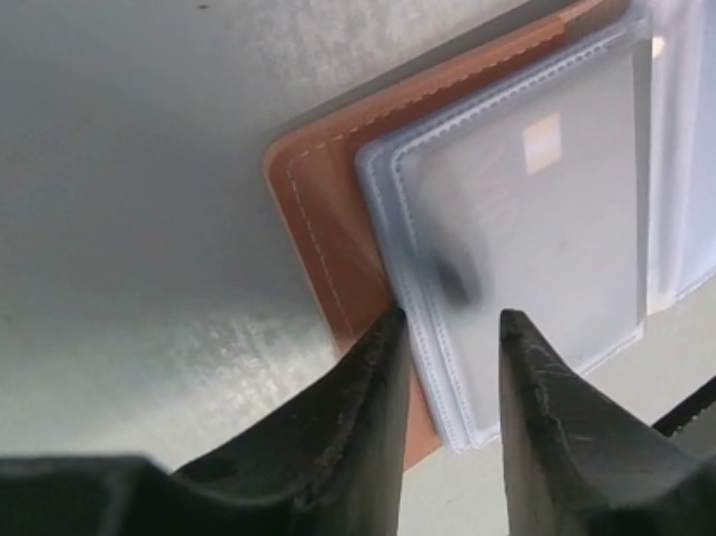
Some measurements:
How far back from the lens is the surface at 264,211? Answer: It's about 12.4 cm away.
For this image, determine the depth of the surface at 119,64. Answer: I'd estimate 9.9 cm.
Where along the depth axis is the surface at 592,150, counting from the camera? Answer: The depth is 14.9 cm.
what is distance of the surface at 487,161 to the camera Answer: Depth: 13.6 cm.
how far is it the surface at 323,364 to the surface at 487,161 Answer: Somewhere around 5.3 cm.
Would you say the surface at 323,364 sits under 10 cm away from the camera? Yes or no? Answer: No.
